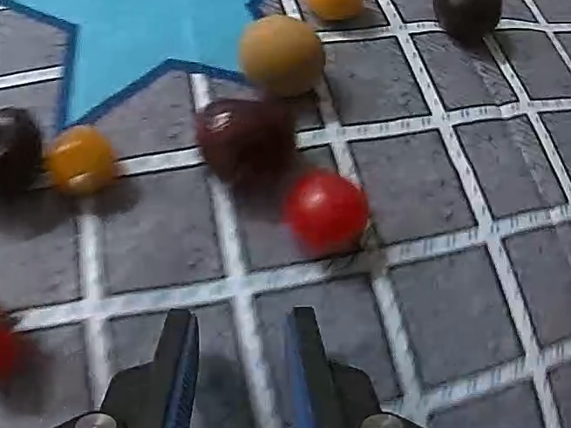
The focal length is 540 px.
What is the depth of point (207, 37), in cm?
18.7
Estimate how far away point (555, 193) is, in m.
0.16
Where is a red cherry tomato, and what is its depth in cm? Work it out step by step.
Location: (326, 210)
Opposite edges: (290, 189), (360, 236)
Apparent span = √((360 - 290)² + (236 - 189)²) = 84 px
True span ≈ 2.2 cm
Depth = focal length · true span / apparent span = 540 · 2.2 / 84 = 14.1 cm
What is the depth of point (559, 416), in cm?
12.6
